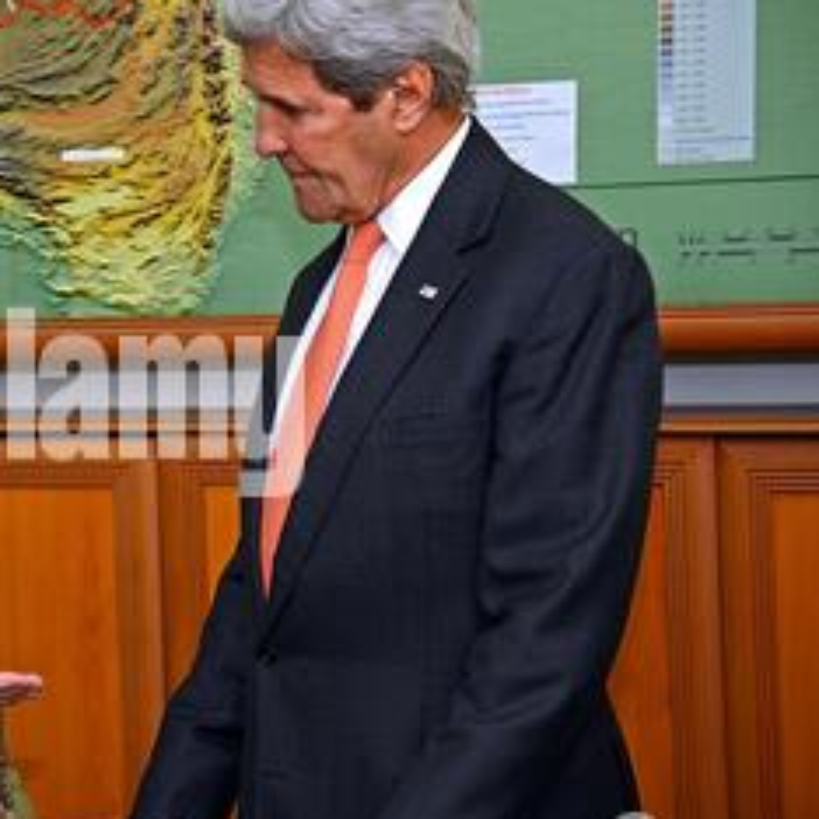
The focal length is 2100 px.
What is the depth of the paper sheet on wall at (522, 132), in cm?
333.0
